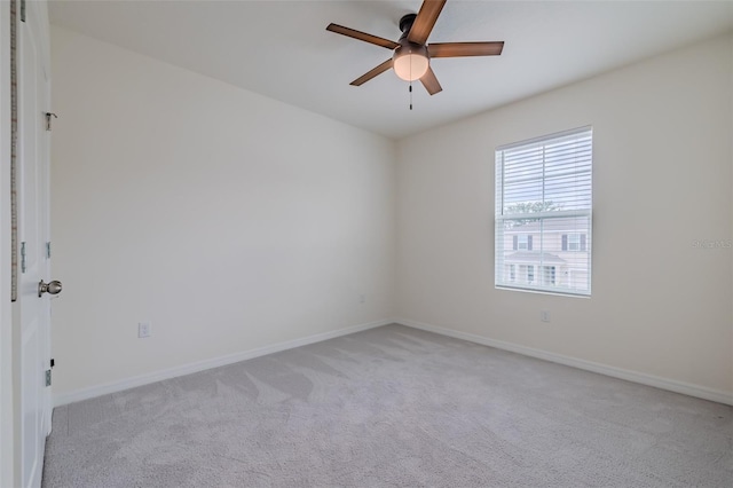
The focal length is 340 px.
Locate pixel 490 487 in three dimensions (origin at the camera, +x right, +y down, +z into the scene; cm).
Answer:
(58, 114, 161)

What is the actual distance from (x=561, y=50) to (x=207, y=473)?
355 centimetres

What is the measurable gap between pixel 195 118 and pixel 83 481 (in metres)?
2.61

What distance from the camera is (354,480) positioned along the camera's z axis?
164 centimetres

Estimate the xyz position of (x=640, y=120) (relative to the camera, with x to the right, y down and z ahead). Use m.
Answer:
(2.22, -1.00, 2.79)

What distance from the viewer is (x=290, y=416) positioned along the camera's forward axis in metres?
2.23

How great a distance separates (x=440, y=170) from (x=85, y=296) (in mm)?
3667

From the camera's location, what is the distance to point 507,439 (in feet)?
6.52

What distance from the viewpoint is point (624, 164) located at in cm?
286

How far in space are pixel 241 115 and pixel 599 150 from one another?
326cm

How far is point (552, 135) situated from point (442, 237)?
159 centimetres

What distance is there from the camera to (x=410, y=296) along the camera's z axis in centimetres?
466

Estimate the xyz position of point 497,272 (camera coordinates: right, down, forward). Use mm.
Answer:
(1431, 306, 3752)

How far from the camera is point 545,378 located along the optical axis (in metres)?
2.87

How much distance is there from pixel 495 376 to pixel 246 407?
6.54ft

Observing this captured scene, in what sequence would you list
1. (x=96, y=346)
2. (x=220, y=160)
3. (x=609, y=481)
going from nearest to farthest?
(x=609, y=481)
(x=96, y=346)
(x=220, y=160)

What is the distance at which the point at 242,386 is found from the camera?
2.69 meters

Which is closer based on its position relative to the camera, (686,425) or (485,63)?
(686,425)

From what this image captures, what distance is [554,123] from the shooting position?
327cm

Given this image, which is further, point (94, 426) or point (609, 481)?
point (94, 426)

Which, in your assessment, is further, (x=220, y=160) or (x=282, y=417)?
(x=220, y=160)

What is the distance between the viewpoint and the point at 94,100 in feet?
8.24

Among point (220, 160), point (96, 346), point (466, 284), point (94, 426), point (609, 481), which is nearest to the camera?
point (609, 481)
